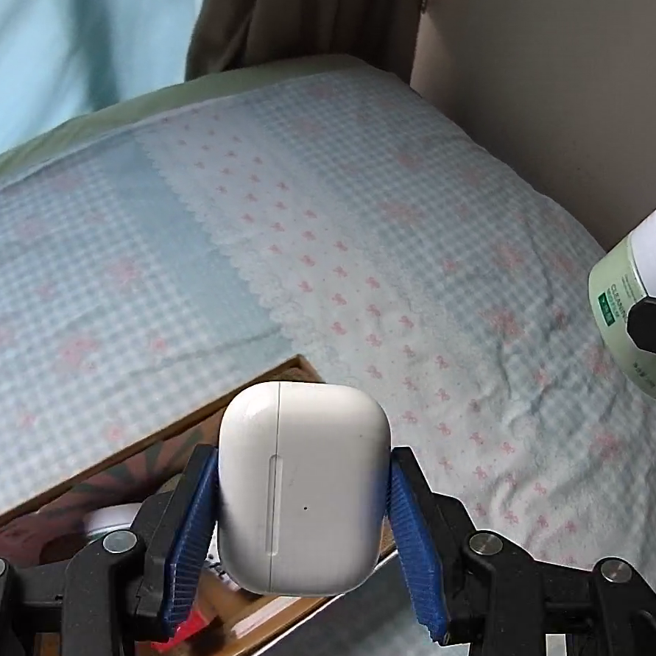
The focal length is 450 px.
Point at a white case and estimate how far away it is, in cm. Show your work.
Position in the image: (302, 452)
Edges: (219, 483), (386, 494)
Apparent size = √((386 - 219)² + (494 - 483)²) = 167 px
Real size ≈ 3.9 cm
Depth = focal length × real size / apparent size = 450 × 3.9 / 167 = 10.5 cm
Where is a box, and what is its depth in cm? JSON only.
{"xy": [44, 528], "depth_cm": 30.9}
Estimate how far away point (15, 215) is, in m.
0.50
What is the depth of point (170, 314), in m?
0.47
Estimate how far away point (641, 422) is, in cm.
45.9
